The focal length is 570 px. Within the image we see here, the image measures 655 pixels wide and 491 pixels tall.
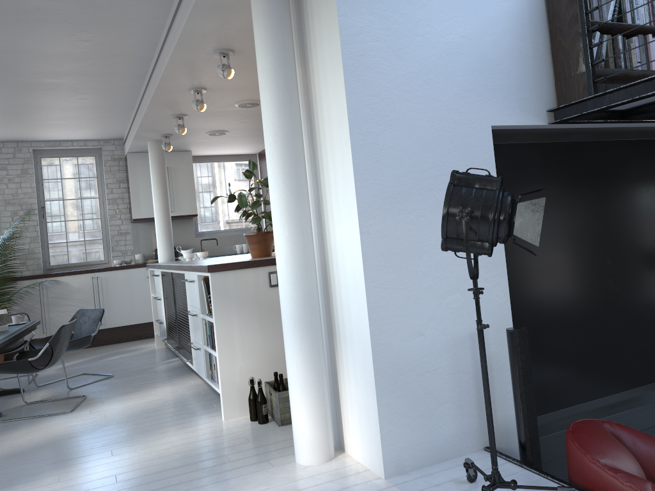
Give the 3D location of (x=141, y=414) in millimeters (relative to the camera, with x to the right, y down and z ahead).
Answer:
(-1555, 1606, 4742)

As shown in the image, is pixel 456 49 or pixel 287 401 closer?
pixel 456 49

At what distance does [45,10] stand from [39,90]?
7.44 feet

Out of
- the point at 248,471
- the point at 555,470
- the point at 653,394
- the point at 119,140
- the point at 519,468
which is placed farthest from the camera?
the point at 119,140

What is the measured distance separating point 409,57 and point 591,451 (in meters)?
2.28

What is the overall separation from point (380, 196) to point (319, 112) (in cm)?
68

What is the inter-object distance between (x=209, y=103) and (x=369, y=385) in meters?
4.46

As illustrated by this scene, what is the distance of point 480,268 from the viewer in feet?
11.1

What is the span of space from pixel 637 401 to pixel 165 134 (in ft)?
21.3

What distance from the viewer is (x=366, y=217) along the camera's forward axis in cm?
308

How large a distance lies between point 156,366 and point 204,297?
7.68 feet

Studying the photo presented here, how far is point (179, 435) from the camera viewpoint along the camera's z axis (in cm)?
411

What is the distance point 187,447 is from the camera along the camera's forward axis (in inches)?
151

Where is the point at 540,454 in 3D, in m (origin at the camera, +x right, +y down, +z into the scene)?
(1.21, 1.32, 3.21)

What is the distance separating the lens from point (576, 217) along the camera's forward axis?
152 inches

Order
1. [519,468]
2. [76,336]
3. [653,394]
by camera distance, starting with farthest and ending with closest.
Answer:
1. [76,336]
2. [653,394]
3. [519,468]

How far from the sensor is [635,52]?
3667mm

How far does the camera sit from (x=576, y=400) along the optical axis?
3759 mm

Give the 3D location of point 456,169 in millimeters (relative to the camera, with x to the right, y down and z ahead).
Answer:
(761, -317, 3345)

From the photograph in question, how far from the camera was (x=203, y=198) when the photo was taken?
10135 millimetres

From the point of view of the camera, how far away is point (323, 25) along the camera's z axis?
3.27m

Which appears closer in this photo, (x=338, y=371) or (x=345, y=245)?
(x=345, y=245)

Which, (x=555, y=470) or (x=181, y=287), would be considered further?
(x=181, y=287)
